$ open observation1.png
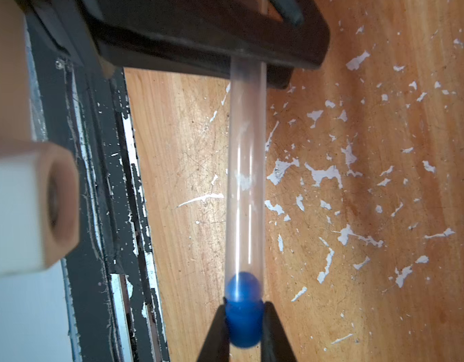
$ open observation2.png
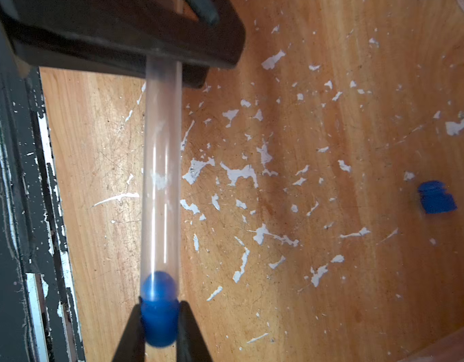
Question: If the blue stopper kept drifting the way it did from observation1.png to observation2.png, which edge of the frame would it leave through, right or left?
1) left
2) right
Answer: 1)

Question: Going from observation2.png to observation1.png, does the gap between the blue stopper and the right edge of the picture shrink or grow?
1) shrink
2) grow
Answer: 1)

